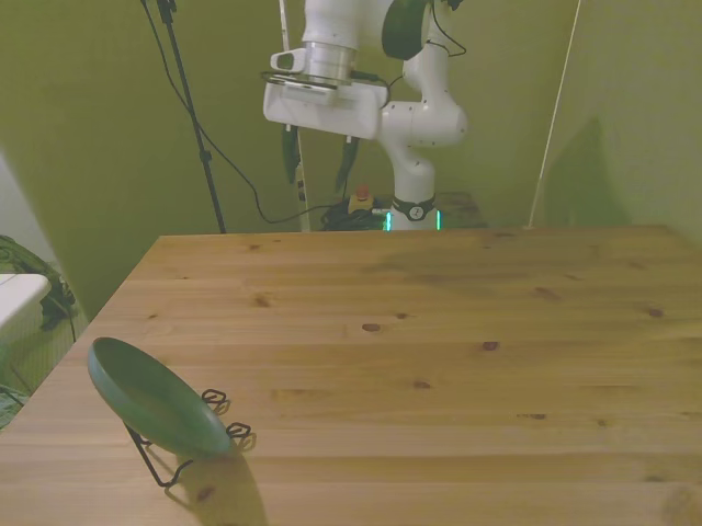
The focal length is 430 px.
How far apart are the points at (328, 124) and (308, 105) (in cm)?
4.4
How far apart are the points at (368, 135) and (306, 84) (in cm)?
12.6
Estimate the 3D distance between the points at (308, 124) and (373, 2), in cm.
20.9
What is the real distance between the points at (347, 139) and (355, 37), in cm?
15.0
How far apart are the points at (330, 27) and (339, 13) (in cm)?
2.2
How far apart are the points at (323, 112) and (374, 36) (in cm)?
14.6
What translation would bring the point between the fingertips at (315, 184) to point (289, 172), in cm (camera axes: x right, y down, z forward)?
-4.6, -2.0, -0.4
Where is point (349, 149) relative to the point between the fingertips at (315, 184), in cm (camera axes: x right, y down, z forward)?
6.0, -4.8, -5.3
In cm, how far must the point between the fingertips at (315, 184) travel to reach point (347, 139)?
10.2
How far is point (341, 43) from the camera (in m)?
0.627
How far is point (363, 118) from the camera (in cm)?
66.7
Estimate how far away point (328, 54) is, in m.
0.628
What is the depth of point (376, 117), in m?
0.661
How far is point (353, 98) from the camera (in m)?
0.663
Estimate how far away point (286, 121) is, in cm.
70.9
